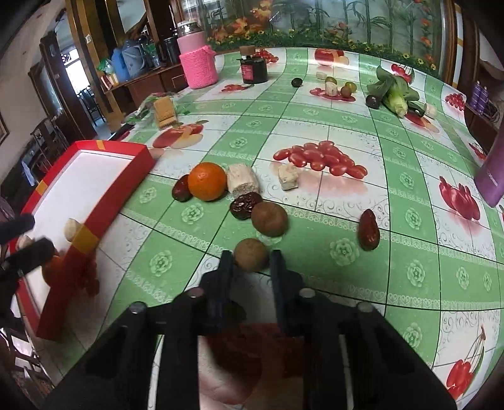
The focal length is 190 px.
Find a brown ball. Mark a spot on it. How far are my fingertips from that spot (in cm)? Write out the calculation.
Where the fingertips would meet: at (251, 261), depth ≈ 12.9 cm
Brown ball: at (268, 217), depth ≈ 12.6 cm
Ahead = object depth - fingertip depth = 12.6 - 12.9 = -0.3 cm
Right of the fingertips ≈ 1.1 cm
Down from the fingertips ≈ -3.1 cm
Straight-line distance = sqrt(ahead^2 + right^2 + down^2) = sqrt((-0.3)^2 + 1.1^2 + (-3.1)^2) = 3.3 cm
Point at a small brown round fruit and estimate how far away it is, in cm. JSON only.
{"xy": [345, 90], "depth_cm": 26.8}
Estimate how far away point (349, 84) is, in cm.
28.3
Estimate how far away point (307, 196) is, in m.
0.156
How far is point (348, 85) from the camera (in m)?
0.284
